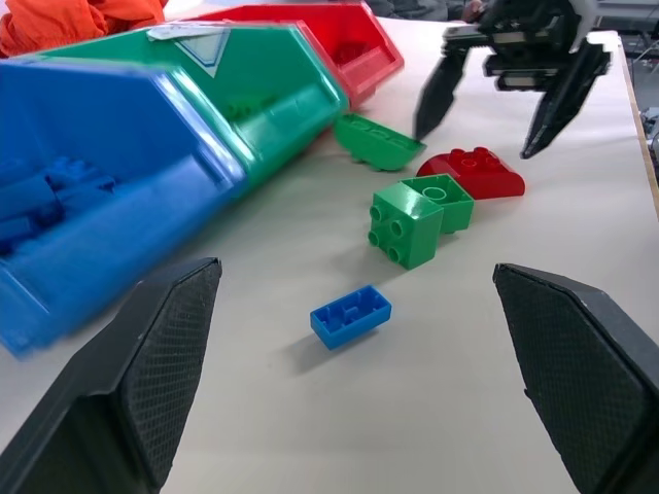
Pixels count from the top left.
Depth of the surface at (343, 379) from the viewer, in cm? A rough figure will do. 16
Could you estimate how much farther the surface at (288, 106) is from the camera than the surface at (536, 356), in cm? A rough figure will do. 17
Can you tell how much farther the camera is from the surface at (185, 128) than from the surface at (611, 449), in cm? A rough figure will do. 14
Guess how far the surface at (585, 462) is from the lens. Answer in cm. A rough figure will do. 7
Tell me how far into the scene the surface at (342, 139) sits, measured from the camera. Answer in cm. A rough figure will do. 29
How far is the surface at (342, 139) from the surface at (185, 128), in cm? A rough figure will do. 13
